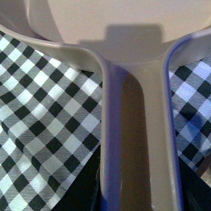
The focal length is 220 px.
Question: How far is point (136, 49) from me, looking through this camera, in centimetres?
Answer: approx. 15.9 cm

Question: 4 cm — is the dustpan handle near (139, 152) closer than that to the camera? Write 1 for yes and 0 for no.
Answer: 0

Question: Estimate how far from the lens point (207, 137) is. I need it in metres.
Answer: approx. 0.151 m

